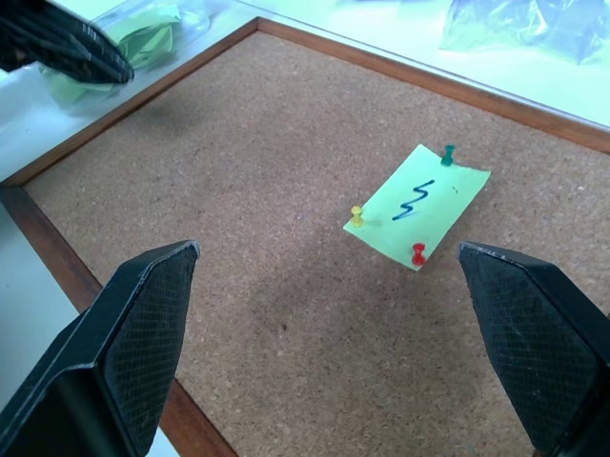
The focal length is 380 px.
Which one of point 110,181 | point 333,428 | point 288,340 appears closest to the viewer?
point 333,428

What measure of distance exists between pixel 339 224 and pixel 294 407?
0.109 meters

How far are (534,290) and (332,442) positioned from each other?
134mm

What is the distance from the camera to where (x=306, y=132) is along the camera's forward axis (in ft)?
0.941

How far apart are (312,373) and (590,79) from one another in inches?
12.37

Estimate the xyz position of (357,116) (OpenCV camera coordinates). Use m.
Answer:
(0.045, -0.086, 0.289)

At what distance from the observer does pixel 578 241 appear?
0.206m

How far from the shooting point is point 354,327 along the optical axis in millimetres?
197

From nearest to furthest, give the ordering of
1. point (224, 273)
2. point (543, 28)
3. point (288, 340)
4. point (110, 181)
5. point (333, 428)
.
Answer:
1. point (333, 428)
2. point (288, 340)
3. point (224, 273)
4. point (110, 181)
5. point (543, 28)

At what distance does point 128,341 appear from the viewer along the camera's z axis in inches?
2.53

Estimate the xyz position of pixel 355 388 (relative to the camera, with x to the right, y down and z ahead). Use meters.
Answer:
(0.026, 0.078, 0.180)

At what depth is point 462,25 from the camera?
36.2 centimetres

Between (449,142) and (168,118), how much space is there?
0.756ft

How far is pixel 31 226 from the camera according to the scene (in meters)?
0.274

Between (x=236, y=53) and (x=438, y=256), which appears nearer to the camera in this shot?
(x=438, y=256)

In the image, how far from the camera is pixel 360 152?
0.267 m

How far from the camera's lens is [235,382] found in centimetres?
19.1

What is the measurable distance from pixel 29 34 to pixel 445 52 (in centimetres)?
32.7

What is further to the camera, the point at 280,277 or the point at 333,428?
the point at 280,277

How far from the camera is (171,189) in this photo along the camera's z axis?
0.897ft

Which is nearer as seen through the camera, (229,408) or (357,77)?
(229,408)

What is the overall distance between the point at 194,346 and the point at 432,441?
127 millimetres

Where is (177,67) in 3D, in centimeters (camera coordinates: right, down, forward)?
(-11.9, -15.6, 36.0)
